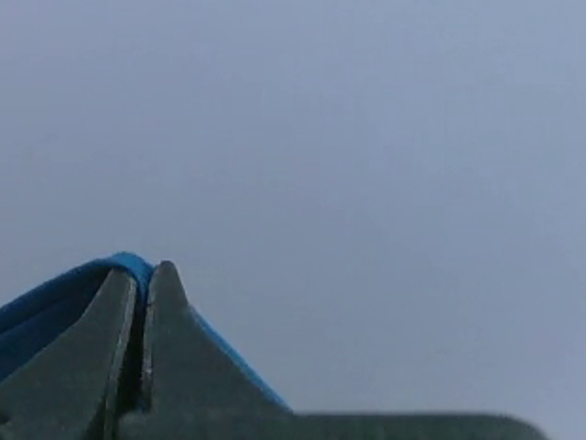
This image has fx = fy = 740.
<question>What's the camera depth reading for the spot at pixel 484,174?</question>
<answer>40.2 cm</answer>
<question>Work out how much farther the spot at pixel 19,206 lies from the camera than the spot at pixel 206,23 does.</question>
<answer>5.1 cm</answer>
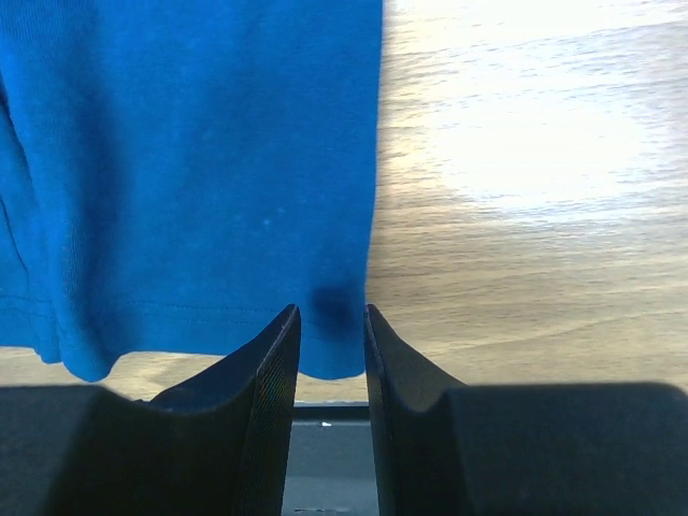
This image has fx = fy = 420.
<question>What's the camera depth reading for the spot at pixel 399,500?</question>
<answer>6.6 cm</answer>
